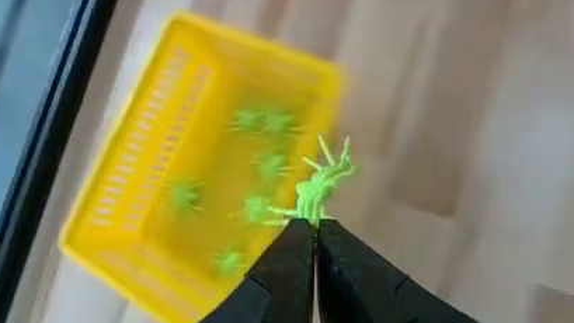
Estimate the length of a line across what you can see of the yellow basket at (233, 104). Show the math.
Physical size ≈ 15.1 cm
Opposite edges: (134, 301), (267, 41)
Size in the image = sqrt((267 - 134)^2 + (301 - 41)^2) = 292 px
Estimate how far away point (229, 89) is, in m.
0.299
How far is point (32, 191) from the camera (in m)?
0.337
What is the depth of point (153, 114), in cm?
27.7
